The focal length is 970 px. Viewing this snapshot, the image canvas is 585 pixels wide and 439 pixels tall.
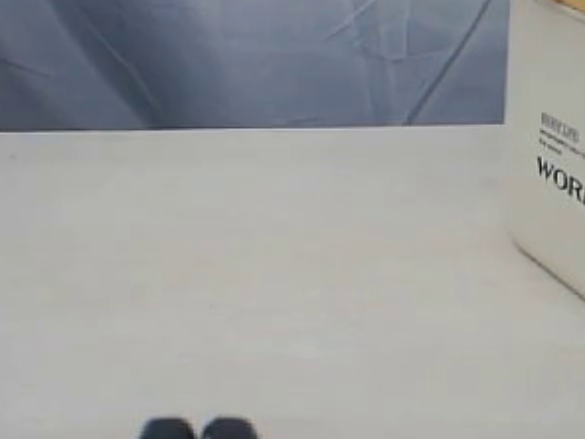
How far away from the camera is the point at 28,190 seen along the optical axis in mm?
631

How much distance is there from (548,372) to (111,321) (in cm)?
21.1

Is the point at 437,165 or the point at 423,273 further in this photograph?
the point at 437,165

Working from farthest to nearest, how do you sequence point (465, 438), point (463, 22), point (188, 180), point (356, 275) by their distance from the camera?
point (463, 22) > point (188, 180) > point (356, 275) > point (465, 438)

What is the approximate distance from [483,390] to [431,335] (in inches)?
1.80

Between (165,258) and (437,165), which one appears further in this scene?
(437,165)

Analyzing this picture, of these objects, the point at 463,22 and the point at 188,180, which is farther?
the point at 463,22

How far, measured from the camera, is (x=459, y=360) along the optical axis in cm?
46.6

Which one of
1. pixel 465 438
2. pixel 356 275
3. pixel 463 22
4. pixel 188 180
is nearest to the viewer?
pixel 465 438

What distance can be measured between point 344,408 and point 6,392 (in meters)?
0.155

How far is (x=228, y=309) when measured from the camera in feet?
1.654

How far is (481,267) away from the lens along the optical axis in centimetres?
54.4

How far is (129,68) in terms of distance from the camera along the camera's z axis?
946mm

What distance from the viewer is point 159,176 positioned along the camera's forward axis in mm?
652

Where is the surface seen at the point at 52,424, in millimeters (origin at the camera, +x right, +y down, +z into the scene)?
(-106, 90, 420)

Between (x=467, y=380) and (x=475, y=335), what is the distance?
38 mm

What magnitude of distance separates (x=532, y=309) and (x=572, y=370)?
0.052m

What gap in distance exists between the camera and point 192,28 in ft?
3.017

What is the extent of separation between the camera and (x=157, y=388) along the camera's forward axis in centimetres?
44.3

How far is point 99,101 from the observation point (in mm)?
967

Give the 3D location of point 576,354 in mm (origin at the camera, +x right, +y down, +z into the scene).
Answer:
(131, 63, 473)

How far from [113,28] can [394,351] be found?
0.567 m

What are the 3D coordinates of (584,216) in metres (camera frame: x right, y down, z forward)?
(0.140, -0.001, 0.491)
